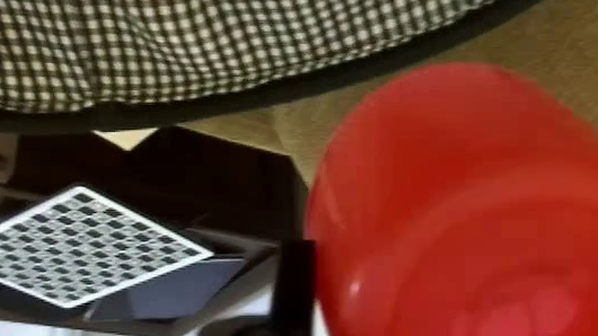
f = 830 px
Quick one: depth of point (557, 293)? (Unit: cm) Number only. 13.0
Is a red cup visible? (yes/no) Yes.
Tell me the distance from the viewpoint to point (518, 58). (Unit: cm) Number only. 46.3
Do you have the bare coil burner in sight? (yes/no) No.
